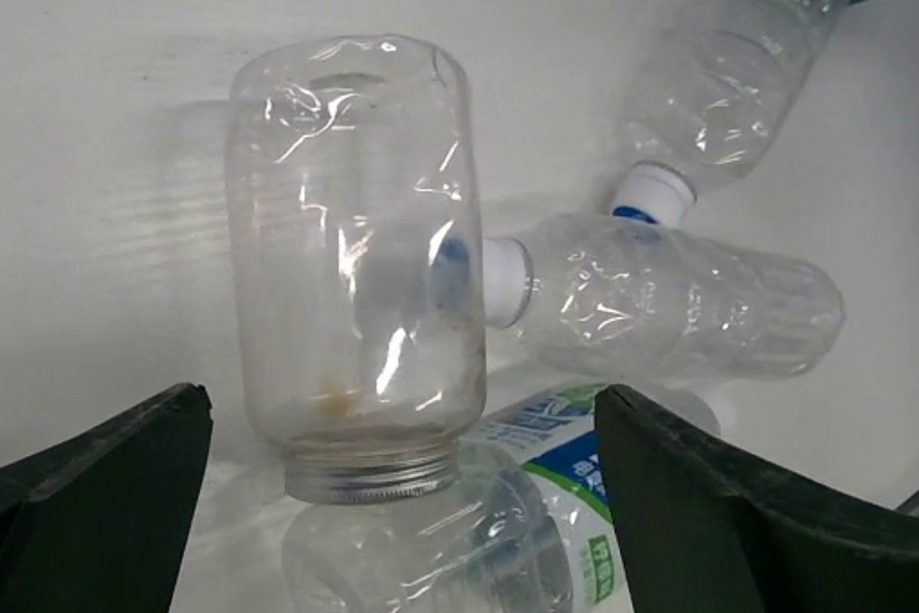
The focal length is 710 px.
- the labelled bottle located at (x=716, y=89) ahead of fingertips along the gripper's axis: 0.193 metres
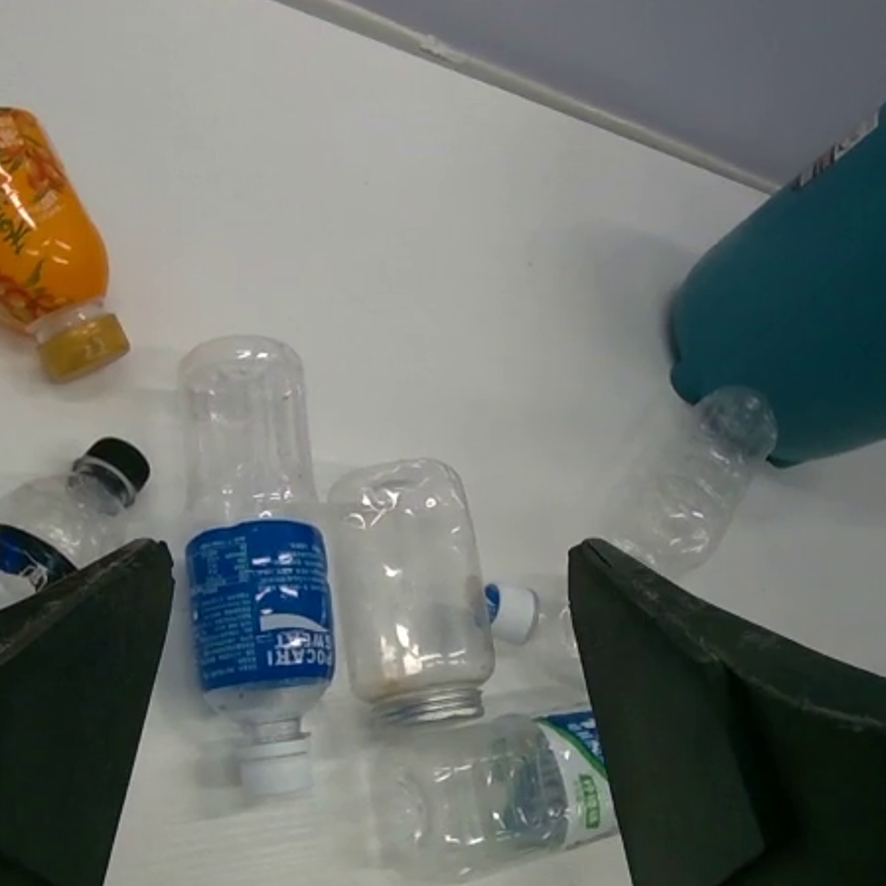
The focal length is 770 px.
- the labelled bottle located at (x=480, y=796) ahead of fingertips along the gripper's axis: 0.017 metres
